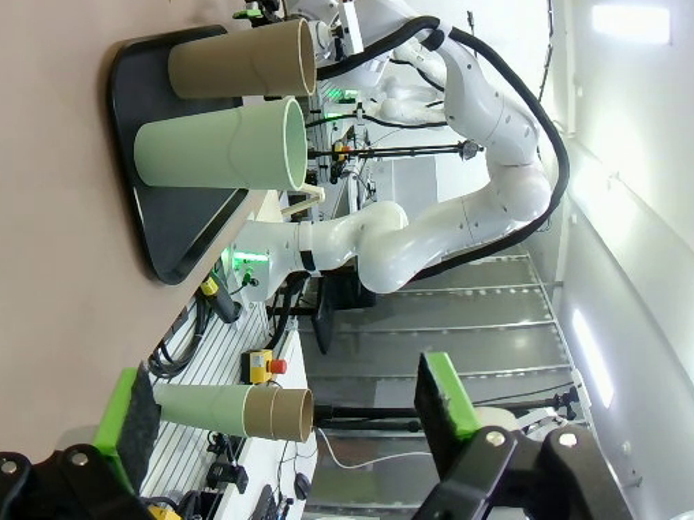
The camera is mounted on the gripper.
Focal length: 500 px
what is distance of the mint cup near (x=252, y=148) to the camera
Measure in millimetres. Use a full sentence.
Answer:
Measured from the camera, the mint cup near (x=252, y=148) is 417 millimetres away.
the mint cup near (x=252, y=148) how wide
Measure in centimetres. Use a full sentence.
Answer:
The real width of the mint cup near (x=252, y=148) is roughly 7.0 centimetres.
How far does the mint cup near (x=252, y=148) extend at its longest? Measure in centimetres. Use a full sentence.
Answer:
Along its longest axis, the mint cup near (x=252, y=148) measures 16.8 centimetres.
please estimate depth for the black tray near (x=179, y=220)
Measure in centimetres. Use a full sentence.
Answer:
The camera is separated from the black tray near (x=179, y=220) by 59.9 centimetres.
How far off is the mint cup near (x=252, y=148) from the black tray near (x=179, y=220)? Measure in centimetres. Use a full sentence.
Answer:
The black tray near (x=179, y=220) and the mint cup near (x=252, y=148) are 22.0 centimetres apart.
